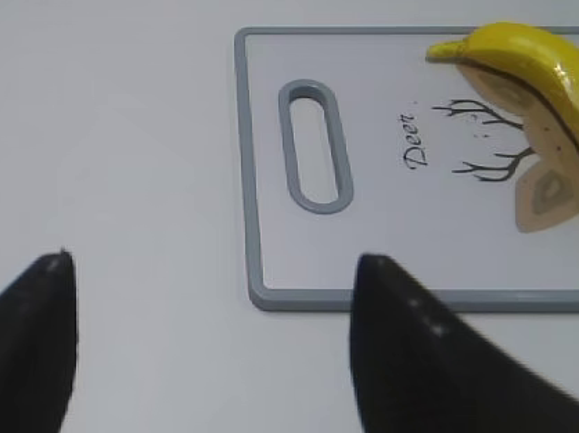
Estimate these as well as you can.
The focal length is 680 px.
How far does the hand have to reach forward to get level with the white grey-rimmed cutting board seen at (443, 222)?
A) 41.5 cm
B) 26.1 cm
B
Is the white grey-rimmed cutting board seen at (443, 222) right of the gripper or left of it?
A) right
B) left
A
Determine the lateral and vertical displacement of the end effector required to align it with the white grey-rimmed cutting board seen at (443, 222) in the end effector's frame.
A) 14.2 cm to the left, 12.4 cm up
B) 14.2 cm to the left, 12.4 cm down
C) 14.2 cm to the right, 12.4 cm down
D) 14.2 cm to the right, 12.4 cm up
C
